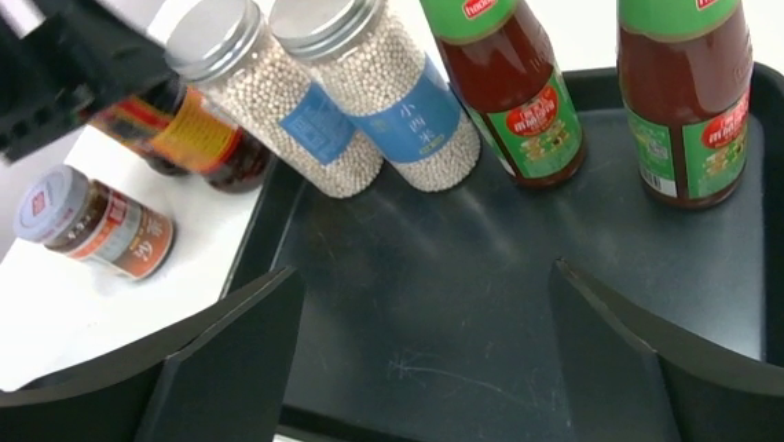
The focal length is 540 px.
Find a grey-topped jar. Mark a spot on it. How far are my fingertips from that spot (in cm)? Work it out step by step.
Where the fingertips would meet: pixel (424, 276), depth ≈ 14.9 cm
Grey-topped jar: pixel (222, 48), depth ≈ 27.8 cm
Forward = object depth − fingertip depth = 27.8 − 14.9 = 12.9 cm
Right of the fingertips ≈ -10.9 cm
Down from the fingertips ≈ -10.0 cm
Distance = √(forward² + right² + down²) = √(12.9² + (-10.9)² + (-10.0)²) = 19.6 cm
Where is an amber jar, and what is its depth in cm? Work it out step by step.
Location: (74, 215)
Edges: (81, 261), (110, 188)
Apparent size = √((110 − 81)² + (261 − 188)²) = 79 px
Actual size ≈ 5.9 cm
Distance from the camera = focal length × actual size / apparent size = 540 × 5.9 / 79 = 40.3 cm
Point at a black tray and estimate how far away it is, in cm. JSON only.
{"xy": [427, 372], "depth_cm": 30.9}
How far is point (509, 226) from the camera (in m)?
0.331
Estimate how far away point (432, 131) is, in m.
0.315
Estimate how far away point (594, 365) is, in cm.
10.6
